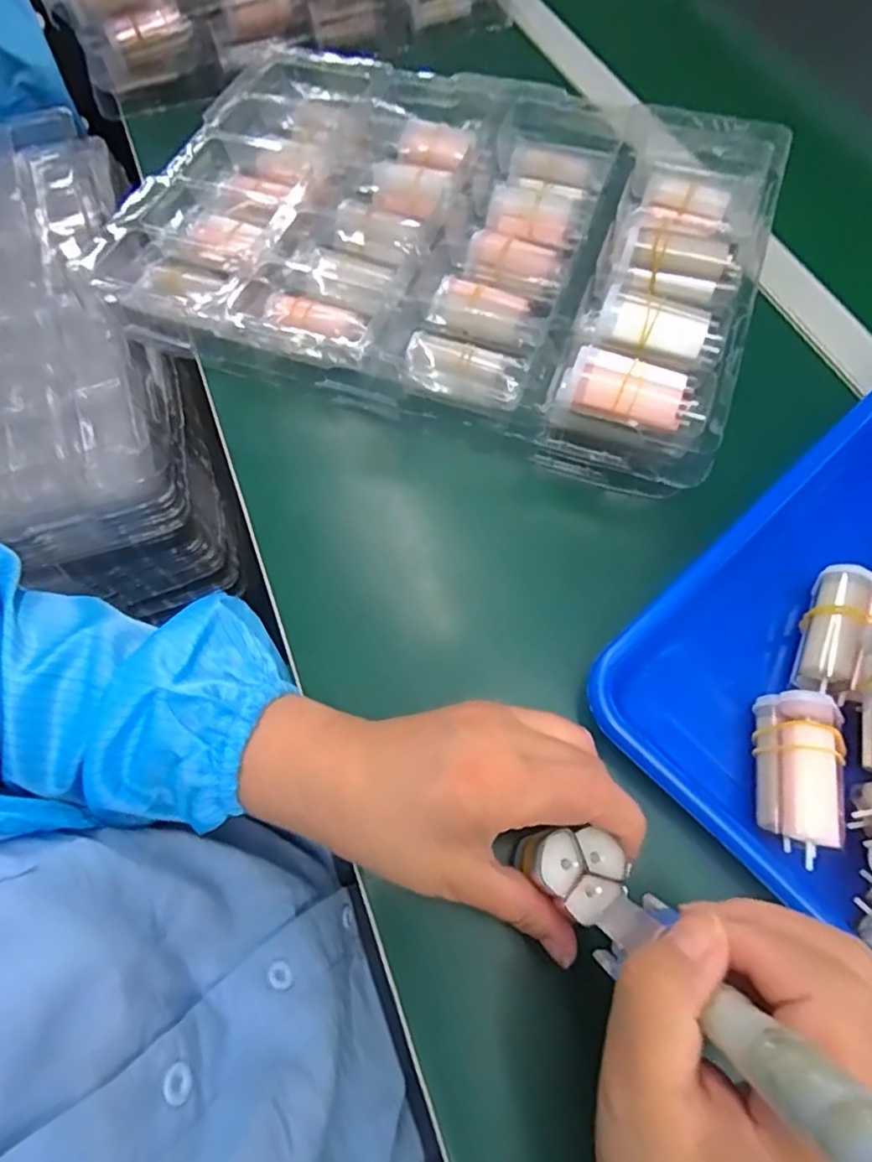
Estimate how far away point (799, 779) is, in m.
0.267
